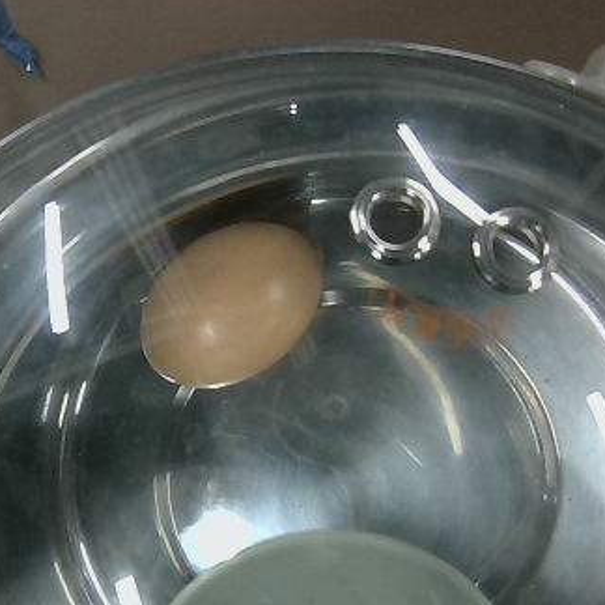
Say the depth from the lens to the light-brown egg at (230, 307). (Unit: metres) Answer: 0.249 metres
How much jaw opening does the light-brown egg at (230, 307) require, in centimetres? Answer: 6.1 centimetres
